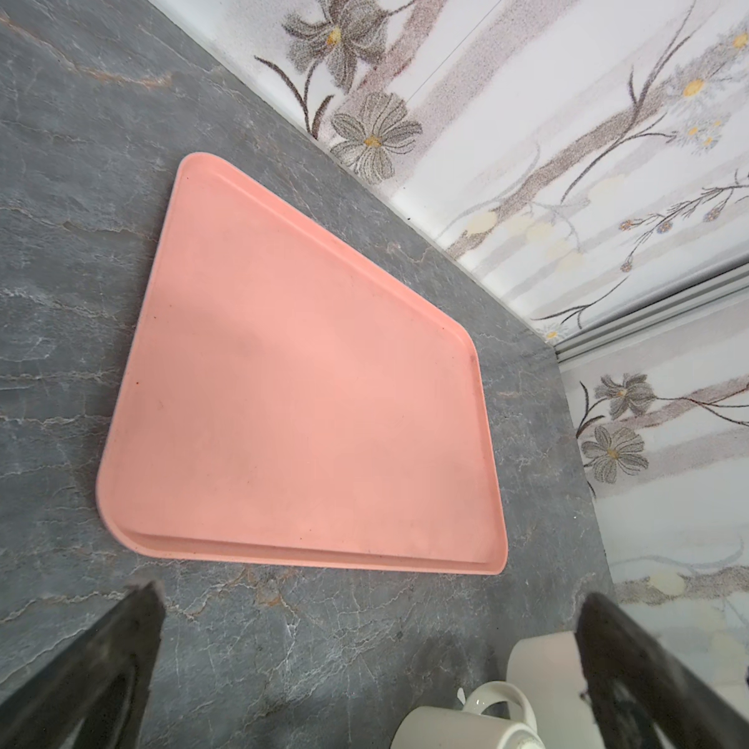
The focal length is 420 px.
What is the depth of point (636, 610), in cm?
67.9
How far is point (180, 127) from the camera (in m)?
0.322
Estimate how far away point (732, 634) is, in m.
0.595
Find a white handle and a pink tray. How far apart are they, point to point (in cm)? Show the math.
White handle: pixel (494, 693), depth ≈ 31.9 cm
Pink tray: pixel (298, 443), depth ≈ 29.7 cm
Offset in the image plane ≈ 23.3 cm
Depth offset = 31.9 - 29.7 = 2.2 cm
Straight-line distance = √(offset in the image plane² + depth offset²) = √(23.3² + 2.2²) = 23.4 cm
